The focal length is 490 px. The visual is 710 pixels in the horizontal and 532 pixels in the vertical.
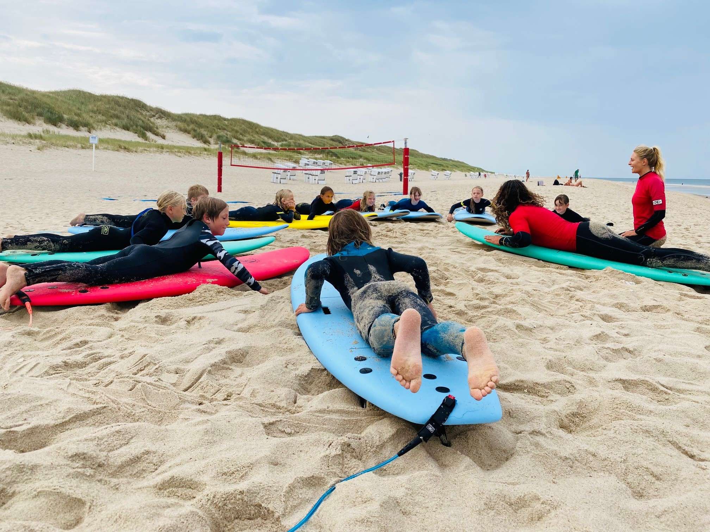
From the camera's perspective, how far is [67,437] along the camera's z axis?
6.15ft

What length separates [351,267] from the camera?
2.99 m

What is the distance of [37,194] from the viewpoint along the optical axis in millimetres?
11336

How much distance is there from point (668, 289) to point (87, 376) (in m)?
4.62

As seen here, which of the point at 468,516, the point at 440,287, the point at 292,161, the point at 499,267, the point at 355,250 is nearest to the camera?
the point at 468,516

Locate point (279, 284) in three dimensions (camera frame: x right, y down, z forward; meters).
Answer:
(-0.68, 0.17, 4.41)

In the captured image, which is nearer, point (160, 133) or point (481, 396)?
point (481, 396)

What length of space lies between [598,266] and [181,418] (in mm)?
4425

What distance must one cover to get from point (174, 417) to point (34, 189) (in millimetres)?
12677

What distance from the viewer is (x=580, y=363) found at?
9.10 ft

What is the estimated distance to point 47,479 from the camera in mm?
1600

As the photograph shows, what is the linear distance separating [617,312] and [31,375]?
12.5ft

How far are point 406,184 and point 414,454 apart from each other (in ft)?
38.4

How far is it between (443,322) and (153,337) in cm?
179

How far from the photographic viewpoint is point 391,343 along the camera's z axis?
2395 millimetres

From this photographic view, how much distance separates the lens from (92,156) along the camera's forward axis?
19828 mm

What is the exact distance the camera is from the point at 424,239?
6.88 m

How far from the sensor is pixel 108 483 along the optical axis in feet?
5.41

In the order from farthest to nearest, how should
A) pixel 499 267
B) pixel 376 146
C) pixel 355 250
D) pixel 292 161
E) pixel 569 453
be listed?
pixel 376 146, pixel 292 161, pixel 499 267, pixel 355 250, pixel 569 453

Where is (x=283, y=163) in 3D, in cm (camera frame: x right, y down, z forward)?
(-362, -516, 2472)

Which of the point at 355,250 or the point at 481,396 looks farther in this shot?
the point at 355,250

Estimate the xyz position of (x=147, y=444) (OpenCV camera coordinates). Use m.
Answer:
(-0.80, 0.69, 1.88)

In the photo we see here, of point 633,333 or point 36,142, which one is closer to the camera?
point 633,333
